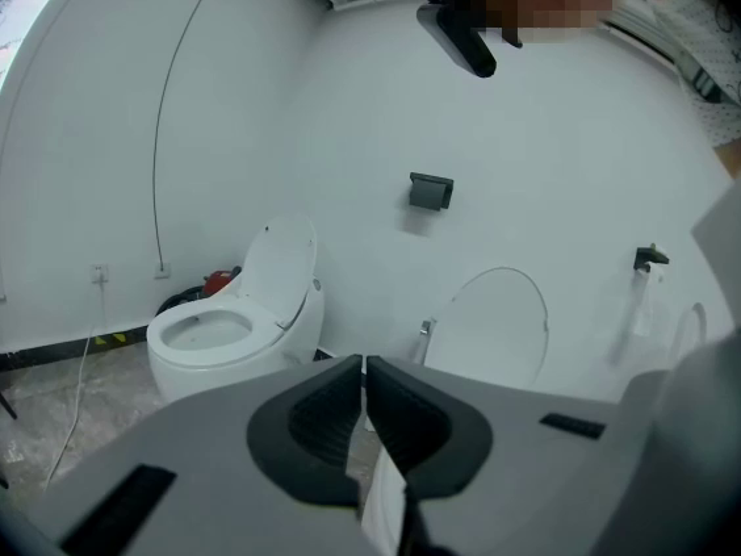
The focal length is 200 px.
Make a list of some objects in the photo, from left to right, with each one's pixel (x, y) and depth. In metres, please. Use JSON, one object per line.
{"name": "white toilet", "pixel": [268, 318], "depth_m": 0.661}
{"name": "black toilet paper holder", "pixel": [427, 192], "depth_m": 0.731}

